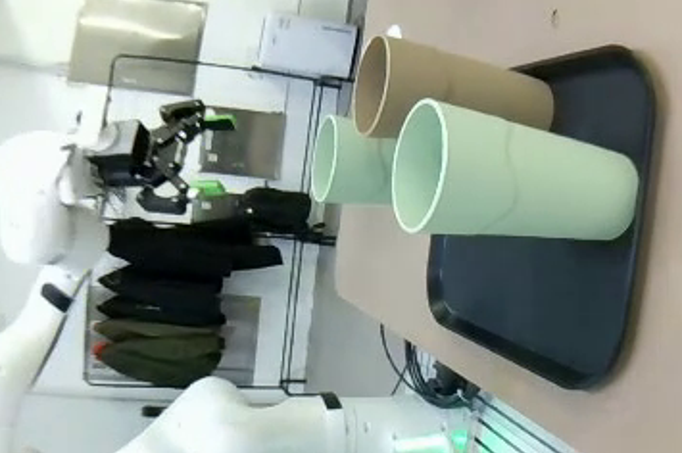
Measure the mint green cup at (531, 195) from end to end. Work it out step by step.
True size: about 17.3 cm
Edges: (394, 159), (630, 222)
Size in pixels = sqrt((630 - 394)^2 + (222 - 159)^2) = 244 px
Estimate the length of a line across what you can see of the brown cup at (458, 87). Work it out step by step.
True size: about 16.6 cm
Edges: (356, 87), (548, 87)
Size in pixels = 548 - 356 = 192 px
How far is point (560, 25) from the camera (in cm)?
57.1
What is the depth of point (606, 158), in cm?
46.4
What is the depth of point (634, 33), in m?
0.477
